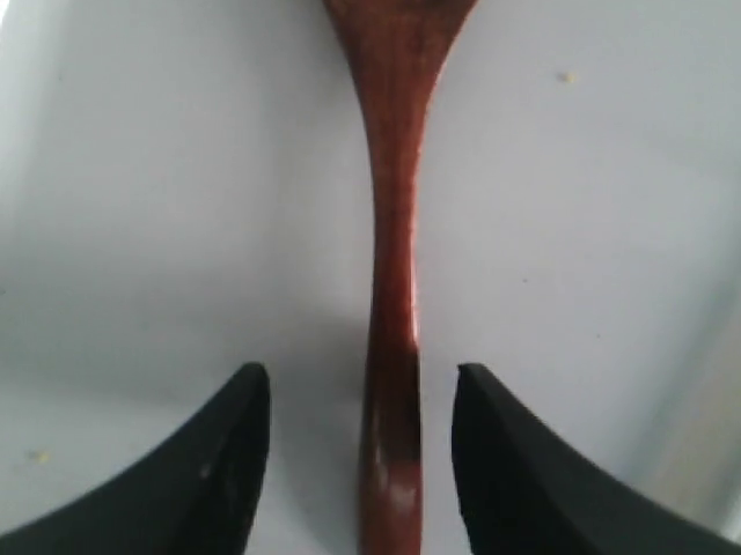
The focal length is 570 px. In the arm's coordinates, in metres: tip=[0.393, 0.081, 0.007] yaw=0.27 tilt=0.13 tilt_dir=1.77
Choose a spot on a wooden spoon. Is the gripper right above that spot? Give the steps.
Wooden spoon: at (397, 41)
Spot straight below the gripper: (365, 401)
Gap right in the picture ≈ 0.005 m
Gap up in the picture ≈ 0.073 m
Picture right, in the arm's axes = (cos(yaw), sin(yaw)) = (cos(0.27), sin(0.27)) = (0.964, 0.267)
Picture up, in the arm's axes = (-sin(yaw), cos(yaw)) = (-0.267, 0.964)
Move = gap right × picture right + gap up × picture up = 0.005 × (0.964, 0.267) + 0.073 × (-0.267, 0.964) = (-0.015, 0.072) m
New position = tip + move = (0.393, 0.081) + (-0.015, 0.072) = (0.378, 0.153) m
Distance to move = √((-0.015)² + 0.072²) = 0.074 m
Lined up (within 0.02 m)? 0.074 ≥ 0.02, so no
